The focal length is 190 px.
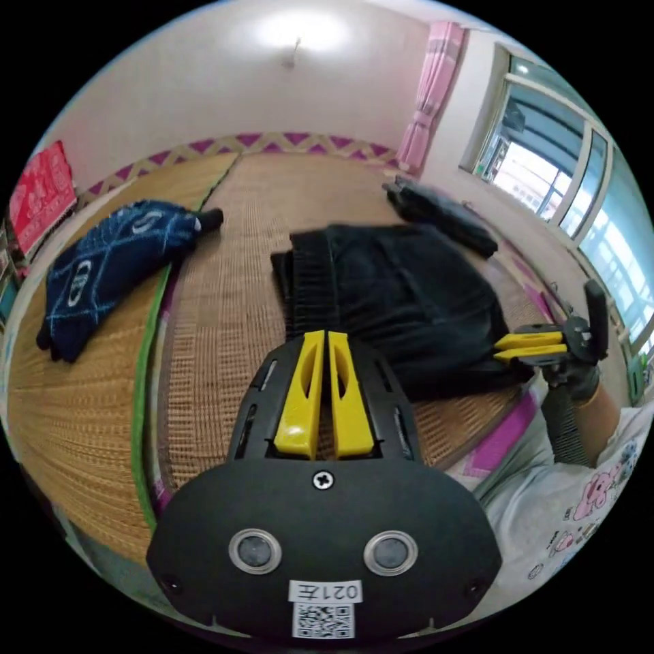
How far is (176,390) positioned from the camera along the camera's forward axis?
0.166 metres

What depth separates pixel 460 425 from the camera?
20.0 cm

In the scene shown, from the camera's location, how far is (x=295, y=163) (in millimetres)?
893

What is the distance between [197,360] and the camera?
7.58 inches

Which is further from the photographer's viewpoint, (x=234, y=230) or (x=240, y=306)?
(x=234, y=230)

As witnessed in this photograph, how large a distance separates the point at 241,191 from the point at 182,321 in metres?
0.544

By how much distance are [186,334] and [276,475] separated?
23.7cm

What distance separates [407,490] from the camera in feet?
0.137

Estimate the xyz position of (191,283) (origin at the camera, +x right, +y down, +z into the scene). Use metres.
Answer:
(-0.221, -0.076, 0.253)

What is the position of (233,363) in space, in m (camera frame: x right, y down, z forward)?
(-0.112, 0.037, 0.203)

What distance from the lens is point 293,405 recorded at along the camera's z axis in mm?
76

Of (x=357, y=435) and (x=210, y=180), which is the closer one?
(x=357, y=435)

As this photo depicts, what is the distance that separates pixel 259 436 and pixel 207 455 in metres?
0.142

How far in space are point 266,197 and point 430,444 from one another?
0.686 meters

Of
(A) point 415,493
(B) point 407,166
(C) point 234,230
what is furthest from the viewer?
(B) point 407,166

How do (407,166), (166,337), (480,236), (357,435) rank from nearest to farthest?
(357,435) → (166,337) → (480,236) → (407,166)

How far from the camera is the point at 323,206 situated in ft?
1.583

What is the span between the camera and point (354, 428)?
0.068m

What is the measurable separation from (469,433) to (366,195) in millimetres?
779

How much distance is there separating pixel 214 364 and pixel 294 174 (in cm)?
90.1

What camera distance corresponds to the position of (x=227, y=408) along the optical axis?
174mm

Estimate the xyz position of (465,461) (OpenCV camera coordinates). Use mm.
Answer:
(172, 166, 174)
